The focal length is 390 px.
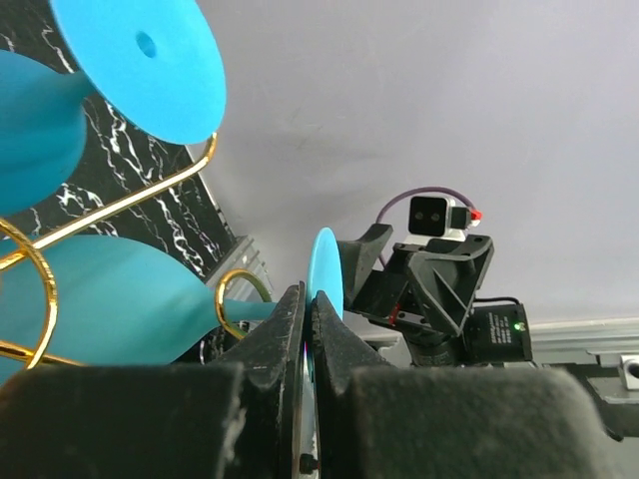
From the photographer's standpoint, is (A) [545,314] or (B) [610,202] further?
(A) [545,314]

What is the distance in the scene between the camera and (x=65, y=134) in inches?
6.80

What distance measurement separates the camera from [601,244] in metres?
0.60

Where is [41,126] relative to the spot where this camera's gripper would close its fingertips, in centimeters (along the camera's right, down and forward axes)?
(-11.1, -6.7, 1.2)

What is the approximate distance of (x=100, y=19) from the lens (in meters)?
0.12

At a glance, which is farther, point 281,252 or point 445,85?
point 281,252

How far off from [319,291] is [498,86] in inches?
20.34

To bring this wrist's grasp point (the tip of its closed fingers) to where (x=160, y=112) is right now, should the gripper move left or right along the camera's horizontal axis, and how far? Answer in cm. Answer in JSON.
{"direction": "left", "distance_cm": 5.0}

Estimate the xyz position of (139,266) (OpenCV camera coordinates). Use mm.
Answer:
(-80, 11, 179)

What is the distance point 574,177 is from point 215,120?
583mm

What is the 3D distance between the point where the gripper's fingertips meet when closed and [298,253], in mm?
645

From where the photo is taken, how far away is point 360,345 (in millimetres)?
87

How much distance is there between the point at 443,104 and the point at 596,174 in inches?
9.39

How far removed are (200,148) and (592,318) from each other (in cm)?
76.0

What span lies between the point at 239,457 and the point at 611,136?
2.134 ft

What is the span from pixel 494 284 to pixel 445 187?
0.698ft

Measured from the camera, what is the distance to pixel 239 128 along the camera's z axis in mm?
673

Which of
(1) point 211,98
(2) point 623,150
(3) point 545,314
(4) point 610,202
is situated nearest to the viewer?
(1) point 211,98

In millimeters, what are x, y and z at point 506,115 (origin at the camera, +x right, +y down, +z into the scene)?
(271, -177, 541)

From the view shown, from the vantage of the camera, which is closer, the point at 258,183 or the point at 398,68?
the point at 398,68

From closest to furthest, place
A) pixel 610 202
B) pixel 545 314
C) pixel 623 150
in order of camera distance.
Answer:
pixel 623 150 < pixel 610 202 < pixel 545 314

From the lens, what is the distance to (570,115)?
1.698 ft

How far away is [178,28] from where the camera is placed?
0.15 meters

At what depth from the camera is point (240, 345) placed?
0.09 meters

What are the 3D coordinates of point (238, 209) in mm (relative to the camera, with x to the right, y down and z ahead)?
(-146, -65, 771)

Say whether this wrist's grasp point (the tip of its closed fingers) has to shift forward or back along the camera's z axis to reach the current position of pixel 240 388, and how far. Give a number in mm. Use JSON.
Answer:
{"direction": "back", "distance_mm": 113}

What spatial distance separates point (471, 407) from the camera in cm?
3.1
